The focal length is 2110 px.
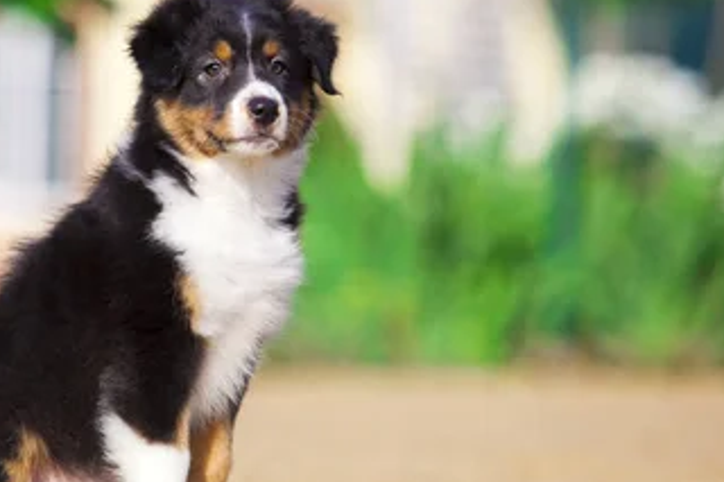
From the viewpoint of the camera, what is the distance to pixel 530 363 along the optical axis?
1300 centimetres

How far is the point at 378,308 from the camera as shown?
12.7 meters

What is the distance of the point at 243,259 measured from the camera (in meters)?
5.74

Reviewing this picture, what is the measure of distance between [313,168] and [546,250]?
1.53 meters

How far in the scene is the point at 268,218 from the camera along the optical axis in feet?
19.4

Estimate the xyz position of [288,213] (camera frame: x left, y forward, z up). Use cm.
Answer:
(21, 600, 8)

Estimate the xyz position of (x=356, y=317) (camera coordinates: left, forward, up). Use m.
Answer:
(0.03, 12.70, -0.46)

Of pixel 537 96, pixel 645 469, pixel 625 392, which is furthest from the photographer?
pixel 537 96

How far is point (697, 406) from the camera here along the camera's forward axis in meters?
11.5

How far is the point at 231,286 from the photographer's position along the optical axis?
5692mm

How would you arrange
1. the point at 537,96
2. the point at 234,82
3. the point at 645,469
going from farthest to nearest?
the point at 537,96 → the point at 645,469 → the point at 234,82

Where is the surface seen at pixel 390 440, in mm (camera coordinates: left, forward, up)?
(-128, 9721, -912)

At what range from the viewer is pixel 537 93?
19.2 meters

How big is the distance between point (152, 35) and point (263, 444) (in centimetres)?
382

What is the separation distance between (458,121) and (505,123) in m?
0.55

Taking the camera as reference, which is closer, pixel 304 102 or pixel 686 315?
pixel 304 102

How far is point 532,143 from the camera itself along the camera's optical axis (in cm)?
1395

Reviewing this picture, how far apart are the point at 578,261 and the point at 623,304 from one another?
0.38m

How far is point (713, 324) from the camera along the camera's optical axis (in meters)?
13.1

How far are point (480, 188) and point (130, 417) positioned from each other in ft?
25.1

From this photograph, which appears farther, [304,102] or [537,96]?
[537,96]

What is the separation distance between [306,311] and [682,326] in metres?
2.31

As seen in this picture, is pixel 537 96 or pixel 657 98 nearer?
pixel 657 98
